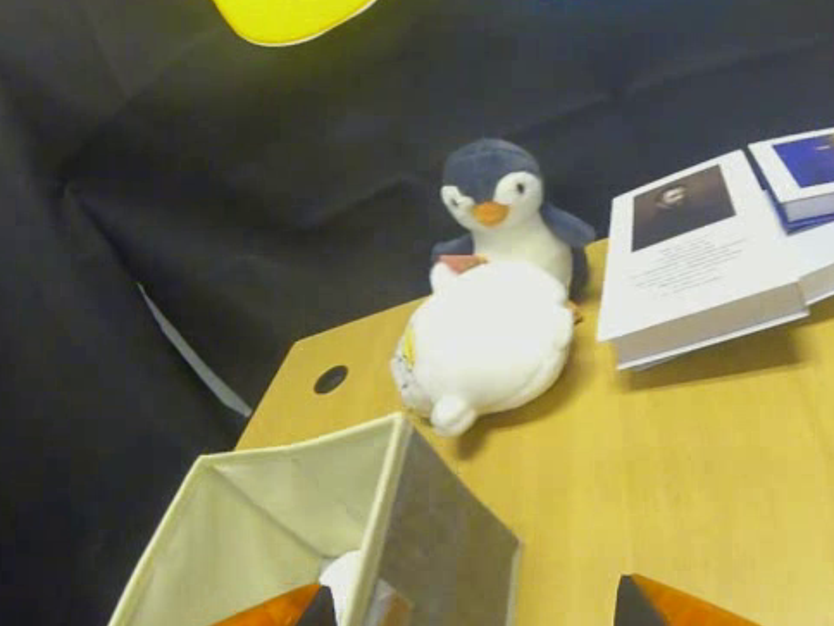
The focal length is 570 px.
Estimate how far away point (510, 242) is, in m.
0.56
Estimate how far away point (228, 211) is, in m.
0.85
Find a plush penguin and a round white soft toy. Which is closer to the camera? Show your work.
Plush penguin: pixel (529, 231), depth ≈ 55.7 cm
Round white soft toy: pixel (483, 347), depth ≈ 48.5 cm
Comparison: 48.5 < 55.7
Closer: round white soft toy
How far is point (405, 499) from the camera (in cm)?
27.5
